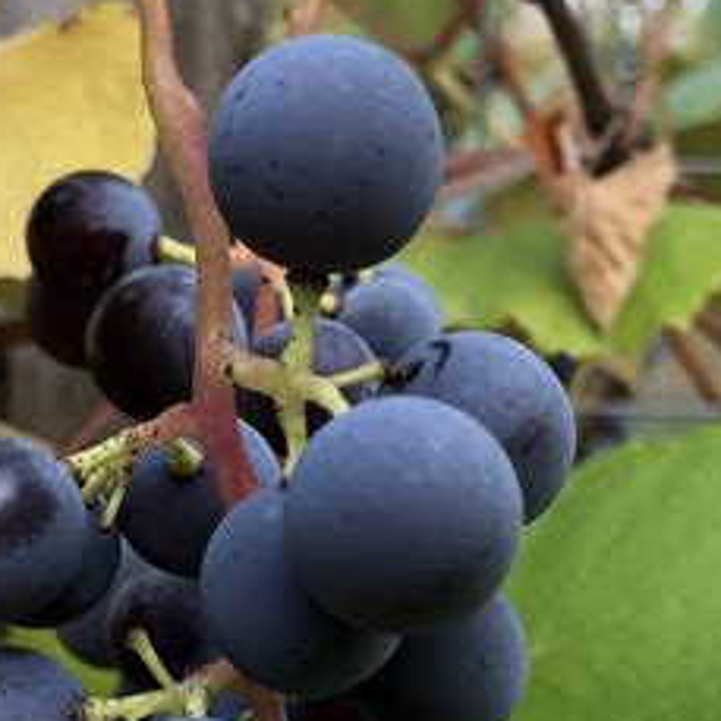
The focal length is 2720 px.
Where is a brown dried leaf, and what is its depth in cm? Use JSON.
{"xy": [615, 228], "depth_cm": 29.8}
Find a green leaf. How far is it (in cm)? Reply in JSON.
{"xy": [659, 284], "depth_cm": 29.9}
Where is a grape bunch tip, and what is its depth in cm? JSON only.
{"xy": [247, 606], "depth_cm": 18.6}
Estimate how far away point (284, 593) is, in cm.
18.6
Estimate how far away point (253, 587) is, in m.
0.186
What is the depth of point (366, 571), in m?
0.179
